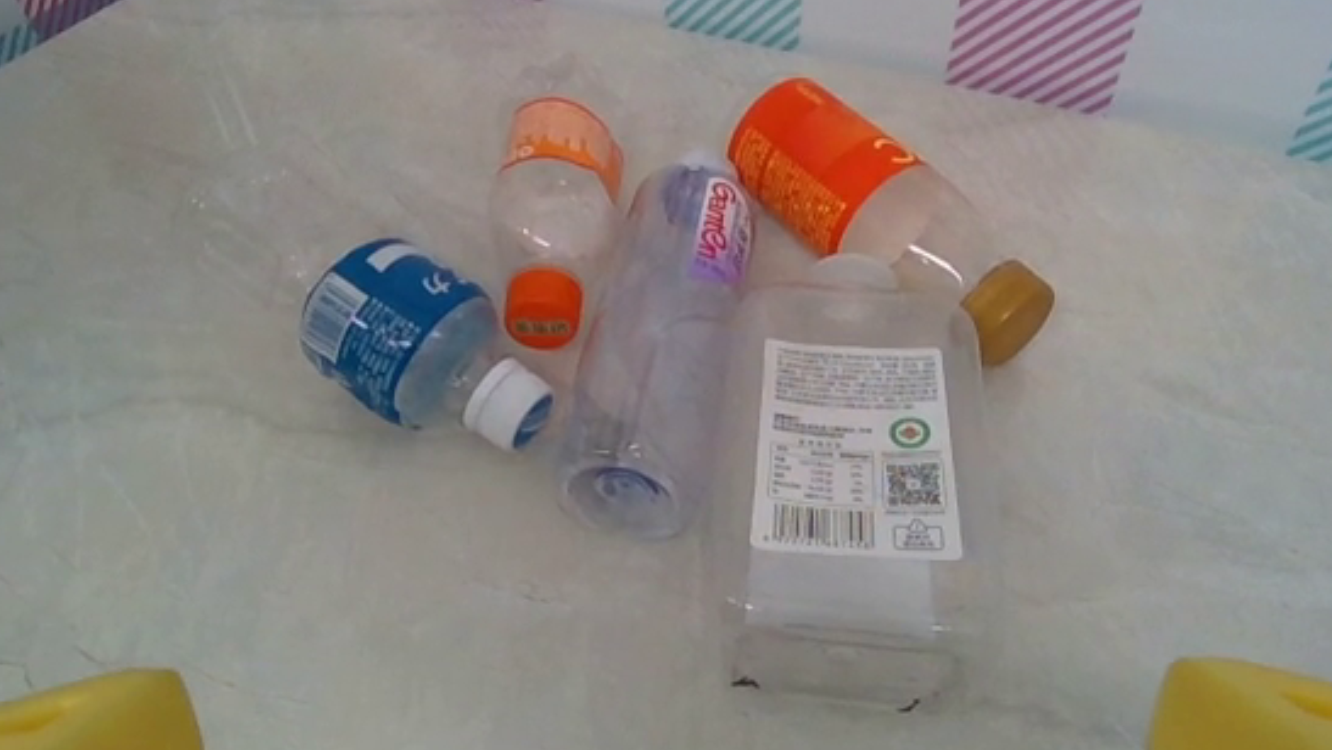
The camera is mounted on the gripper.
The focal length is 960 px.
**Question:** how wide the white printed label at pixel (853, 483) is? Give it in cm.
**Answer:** Approx. 5.9 centimeters.

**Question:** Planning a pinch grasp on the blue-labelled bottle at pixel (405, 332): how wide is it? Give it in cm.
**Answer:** Approx. 6.0 centimeters.

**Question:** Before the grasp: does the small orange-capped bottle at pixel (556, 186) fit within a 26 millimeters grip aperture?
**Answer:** No.

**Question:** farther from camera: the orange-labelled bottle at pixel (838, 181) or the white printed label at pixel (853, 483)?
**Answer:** The orange-labelled bottle.

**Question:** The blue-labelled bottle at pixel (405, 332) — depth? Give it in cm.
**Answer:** Approx. 34.2 centimeters.

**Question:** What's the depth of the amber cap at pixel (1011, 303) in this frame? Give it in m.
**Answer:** Approx. 0.355 meters.

